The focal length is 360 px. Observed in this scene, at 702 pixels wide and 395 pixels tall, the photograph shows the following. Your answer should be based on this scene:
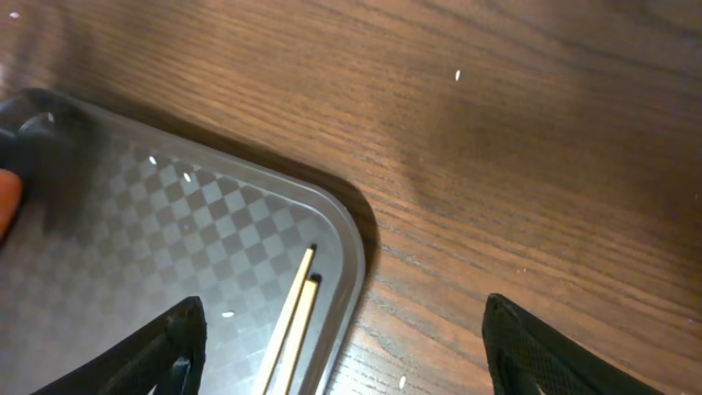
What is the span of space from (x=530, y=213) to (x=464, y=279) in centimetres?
5.4

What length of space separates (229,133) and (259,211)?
2.31 inches

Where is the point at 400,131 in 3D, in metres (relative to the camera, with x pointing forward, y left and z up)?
(0.222, -0.033, 0.040)

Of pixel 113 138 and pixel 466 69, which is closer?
pixel 466 69

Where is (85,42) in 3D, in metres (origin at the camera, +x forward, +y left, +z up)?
(0.269, 0.201, 0.117)

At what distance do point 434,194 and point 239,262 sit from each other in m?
0.130

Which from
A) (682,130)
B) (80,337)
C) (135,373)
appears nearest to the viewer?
(135,373)

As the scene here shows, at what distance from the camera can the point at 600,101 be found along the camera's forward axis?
204mm

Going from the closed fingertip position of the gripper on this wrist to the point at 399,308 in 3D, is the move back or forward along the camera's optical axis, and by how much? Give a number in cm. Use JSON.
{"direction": "forward", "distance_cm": 11.8}

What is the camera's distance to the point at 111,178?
251 millimetres

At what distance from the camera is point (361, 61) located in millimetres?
231

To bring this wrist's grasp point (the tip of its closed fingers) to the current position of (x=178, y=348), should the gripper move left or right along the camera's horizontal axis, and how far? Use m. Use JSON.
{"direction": "left", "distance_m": 0.035}

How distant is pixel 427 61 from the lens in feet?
0.733

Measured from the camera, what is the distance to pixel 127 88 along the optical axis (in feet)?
0.850

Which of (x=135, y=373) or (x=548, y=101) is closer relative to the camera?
(x=135, y=373)

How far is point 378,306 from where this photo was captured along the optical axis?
21.5 cm

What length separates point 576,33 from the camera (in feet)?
0.688

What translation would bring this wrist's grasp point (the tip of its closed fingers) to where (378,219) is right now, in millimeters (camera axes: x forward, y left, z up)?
(124, -19, 20)

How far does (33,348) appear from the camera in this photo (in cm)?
25.0

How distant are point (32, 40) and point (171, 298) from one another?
0.235 metres

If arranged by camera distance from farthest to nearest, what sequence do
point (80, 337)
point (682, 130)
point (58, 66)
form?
1. point (58, 66)
2. point (80, 337)
3. point (682, 130)

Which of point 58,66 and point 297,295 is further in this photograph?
point 58,66

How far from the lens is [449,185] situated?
21.4 cm

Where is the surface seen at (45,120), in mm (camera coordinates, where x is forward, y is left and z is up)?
(267, 229, 57)

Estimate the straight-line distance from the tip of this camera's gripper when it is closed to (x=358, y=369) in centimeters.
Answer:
13.7

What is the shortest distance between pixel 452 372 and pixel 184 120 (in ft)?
0.780

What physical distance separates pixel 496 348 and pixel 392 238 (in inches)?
5.25
